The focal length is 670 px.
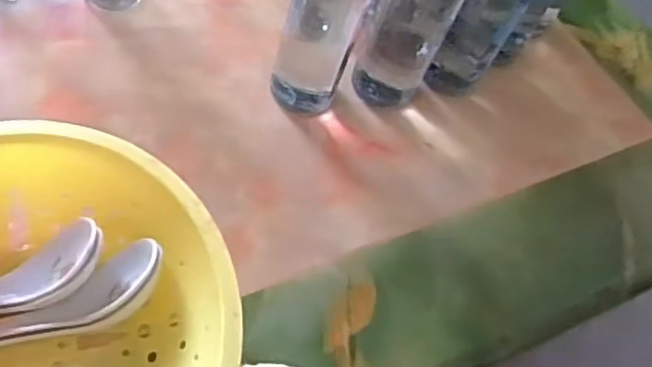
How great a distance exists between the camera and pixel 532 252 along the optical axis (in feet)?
1.724

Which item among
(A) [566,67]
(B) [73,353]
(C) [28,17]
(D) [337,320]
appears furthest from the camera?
(A) [566,67]

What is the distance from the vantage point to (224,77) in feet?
1.784

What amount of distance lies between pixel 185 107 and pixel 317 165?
0.368 feet

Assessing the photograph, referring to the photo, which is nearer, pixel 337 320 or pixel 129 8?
pixel 337 320

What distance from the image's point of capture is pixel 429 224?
51.0 centimetres

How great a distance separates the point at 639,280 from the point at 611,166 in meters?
0.091

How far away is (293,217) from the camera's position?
1.614 ft

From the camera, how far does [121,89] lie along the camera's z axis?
51.3 centimetres

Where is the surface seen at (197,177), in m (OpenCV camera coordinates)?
(-0.095, -0.005, 0.487)

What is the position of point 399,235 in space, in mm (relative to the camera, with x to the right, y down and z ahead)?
(49, 35, 503)

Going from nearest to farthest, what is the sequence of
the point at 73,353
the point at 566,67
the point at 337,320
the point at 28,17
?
1. the point at 73,353
2. the point at 337,320
3. the point at 28,17
4. the point at 566,67

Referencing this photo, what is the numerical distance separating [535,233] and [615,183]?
96 millimetres

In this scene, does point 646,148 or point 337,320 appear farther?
point 646,148

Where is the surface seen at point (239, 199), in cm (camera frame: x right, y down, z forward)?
(-6.4, 1.1, 48.9)

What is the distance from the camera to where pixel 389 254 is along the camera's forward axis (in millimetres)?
496

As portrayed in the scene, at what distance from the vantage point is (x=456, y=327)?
1.599ft

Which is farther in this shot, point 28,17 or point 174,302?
point 28,17

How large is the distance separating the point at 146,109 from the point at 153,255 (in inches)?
5.66

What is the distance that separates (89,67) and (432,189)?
0.285 metres

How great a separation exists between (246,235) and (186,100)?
12.3cm

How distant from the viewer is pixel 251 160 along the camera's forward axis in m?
0.504

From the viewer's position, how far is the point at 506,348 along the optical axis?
50.0cm
